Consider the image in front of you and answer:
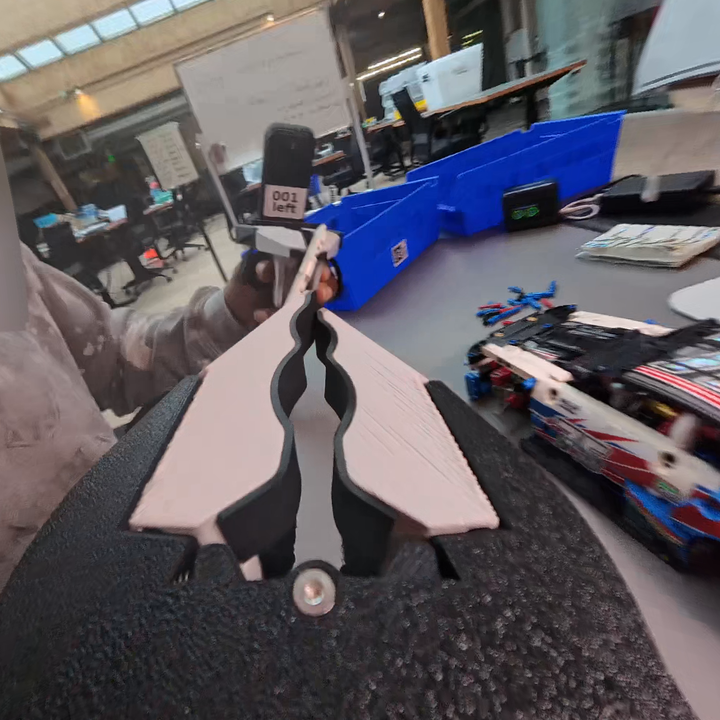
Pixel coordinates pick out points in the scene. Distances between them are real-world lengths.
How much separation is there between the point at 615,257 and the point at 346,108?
235.4 cm

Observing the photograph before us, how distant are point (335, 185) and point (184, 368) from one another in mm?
4331

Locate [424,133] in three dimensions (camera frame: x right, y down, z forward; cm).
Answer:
(53.1, -195.3, 333.5)

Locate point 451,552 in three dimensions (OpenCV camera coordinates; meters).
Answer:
(0.014, 0.030, 0.064)

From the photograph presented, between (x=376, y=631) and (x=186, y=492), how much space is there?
1.49 inches

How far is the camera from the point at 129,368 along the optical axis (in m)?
0.438

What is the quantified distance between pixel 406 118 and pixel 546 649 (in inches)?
155.96

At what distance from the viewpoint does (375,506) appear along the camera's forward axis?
7.0 centimetres

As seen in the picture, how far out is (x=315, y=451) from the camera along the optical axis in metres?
0.328

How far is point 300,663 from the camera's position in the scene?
4.7cm

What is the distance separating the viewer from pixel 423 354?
1.334ft

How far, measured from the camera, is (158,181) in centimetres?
217.3

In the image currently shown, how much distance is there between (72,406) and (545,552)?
345mm

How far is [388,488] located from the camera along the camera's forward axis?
72mm

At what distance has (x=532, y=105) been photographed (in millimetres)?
3018

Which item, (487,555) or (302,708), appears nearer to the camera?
(302,708)

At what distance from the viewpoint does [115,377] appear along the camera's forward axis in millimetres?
446

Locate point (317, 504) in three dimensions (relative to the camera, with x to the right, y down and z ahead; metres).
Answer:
(-0.033, 0.102, 0.282)

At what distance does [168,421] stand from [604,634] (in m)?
0.080
